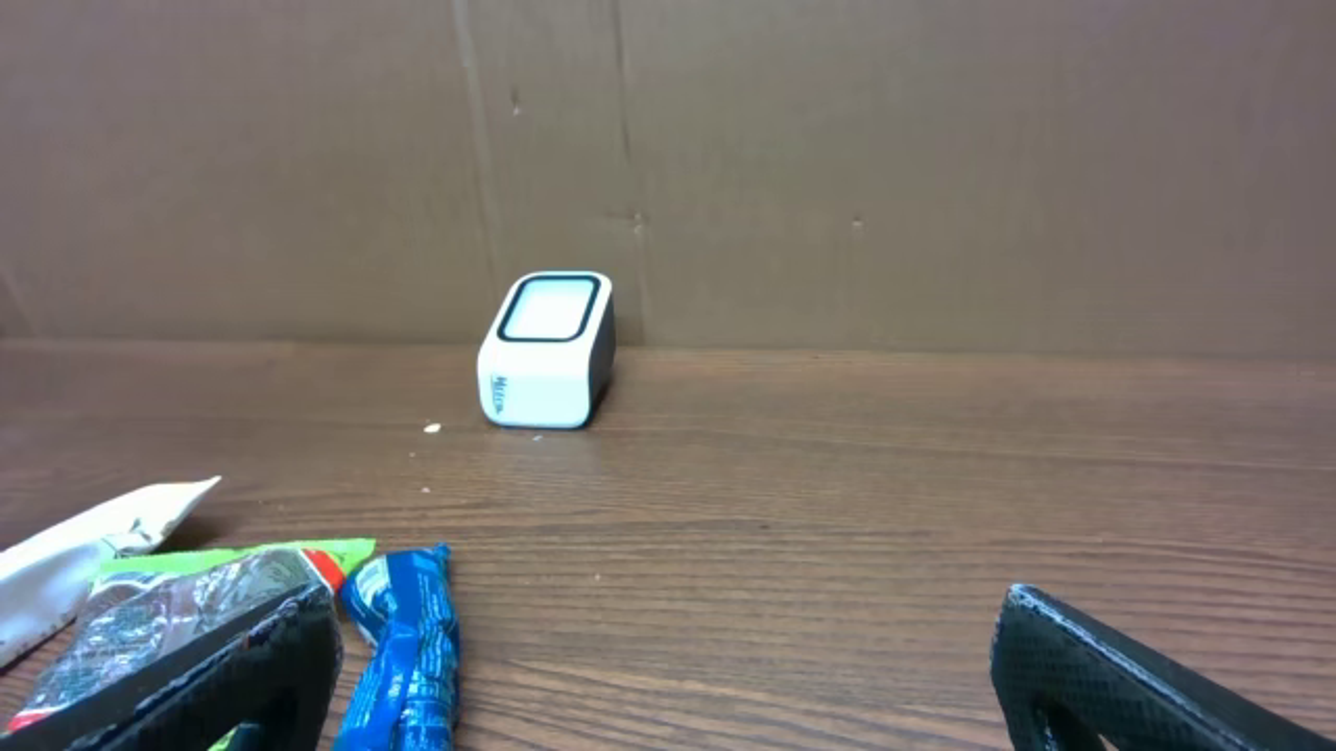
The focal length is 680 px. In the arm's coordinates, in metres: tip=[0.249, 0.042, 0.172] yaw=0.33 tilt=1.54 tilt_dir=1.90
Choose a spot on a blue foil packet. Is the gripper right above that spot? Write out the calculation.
Blue foil packet: at (401, 716)
Where the gripper would land: below the image
Error right in the image ≈ -0.108 m
Error up in the image ≈ 0.099 m
Image right, in the arm's axes = (cos(yaw), sin(yaw)) = (cos(0.33), sin(0.33)) = (0.946, 0.324)
Image up, in the arm's axes = (-sin(yaw), cos(yaw)) = (-0.324, 0.946)
Move = error right × image right + error up × image up = -0.108 × (0.946, 0.324) + 0.099 × (-0.324, 0.946) = (-0.134, 0.059) m
Goal = tip + move = (0.249, 0.042) + (-0.134, 0.059) = (0.115, 0.101) m
Length of the move = √((-0.134)² + 0.059²) = 0.146 m
Lined up (within 0.02 m)? 0.146 ≥ 0.02, so no
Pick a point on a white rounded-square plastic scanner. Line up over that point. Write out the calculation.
White rounded-square plastic scanner: at (550, 347)
Where the gripper would land: below the image
Error right in the image ≈ -0.095 m
Error up in the image ≈ 0.399 m
Image right, in the arm's axes = (cos(yaw), sin(yaw)) = (cos(0.33), sin(0.33)) = (0.946, 0.324)
Image up, in the arm's axes = (-sin(yaw), cos(yaw)) = (-0.324, 0.946)
Move = error right × image right + error up × image up = -0.095 × (0.946, 0.324) + 0.399 × (-0.324, 0.946) = (-0.219, 0.347) m
Goal = tip + move = (0.249, 0.042) + (-0.219, 0.347) = (0.030, 0.389) m
Length of the move = √((-0.219)² + 0.347²) = 0.410 m
Lined up before the move (within 0.02 m)? 0.410 ≥ 0.02, so no
